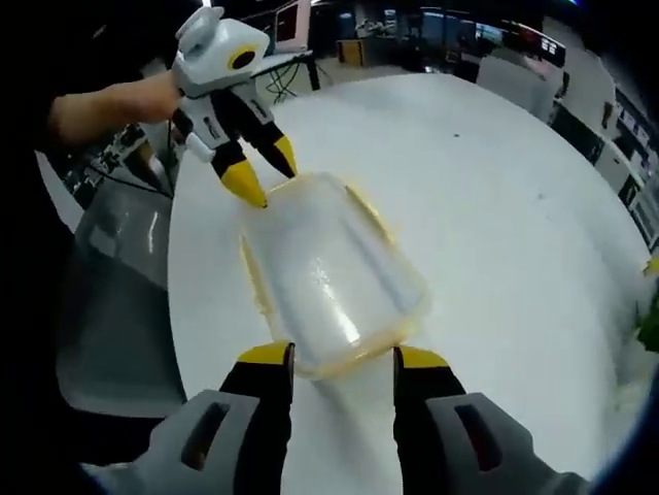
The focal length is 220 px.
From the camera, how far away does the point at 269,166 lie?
360mm

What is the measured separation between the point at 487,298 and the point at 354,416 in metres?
0.179

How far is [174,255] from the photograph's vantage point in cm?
28.5

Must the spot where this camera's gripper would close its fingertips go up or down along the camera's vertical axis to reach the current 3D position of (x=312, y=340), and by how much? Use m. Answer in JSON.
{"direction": "down", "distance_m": 0.029}

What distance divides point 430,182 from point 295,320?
0.855ft

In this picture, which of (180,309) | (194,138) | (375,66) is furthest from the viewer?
(375,66)

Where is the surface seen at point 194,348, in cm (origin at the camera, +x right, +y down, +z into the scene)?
(-17.4, 11.7, 20.3)

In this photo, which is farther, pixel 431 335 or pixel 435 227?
pixel 435 227

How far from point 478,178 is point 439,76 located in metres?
0.799

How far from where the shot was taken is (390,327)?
0.191 metres

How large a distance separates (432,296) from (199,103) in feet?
0.943

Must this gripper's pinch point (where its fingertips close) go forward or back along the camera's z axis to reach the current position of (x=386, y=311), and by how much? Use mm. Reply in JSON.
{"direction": "forward", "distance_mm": 71}

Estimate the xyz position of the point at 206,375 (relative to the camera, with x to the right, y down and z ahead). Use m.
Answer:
(-0.149, 0.141, 0.184)

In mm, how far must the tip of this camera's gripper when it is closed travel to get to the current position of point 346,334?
68

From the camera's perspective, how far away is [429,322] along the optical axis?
0.630ft

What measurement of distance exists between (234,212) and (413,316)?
0.287 meters

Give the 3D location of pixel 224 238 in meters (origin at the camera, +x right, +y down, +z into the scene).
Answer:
(-0.162, -0.018, 0.283)

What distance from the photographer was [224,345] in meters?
0.203

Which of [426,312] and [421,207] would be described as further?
[421,207]

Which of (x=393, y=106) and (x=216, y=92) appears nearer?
(x=216, y=92)

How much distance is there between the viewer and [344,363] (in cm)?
17.9

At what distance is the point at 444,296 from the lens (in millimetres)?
203

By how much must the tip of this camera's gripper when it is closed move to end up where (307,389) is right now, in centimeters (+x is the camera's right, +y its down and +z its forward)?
(-4.0, 7.3, 4.6)

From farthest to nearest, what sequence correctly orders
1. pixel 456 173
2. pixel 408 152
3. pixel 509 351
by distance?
pixel 408 152, pixel 456 173, pixel 509 351

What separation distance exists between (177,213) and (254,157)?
19.5 cm

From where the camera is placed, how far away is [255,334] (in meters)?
0.207

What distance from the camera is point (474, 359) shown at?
163mm
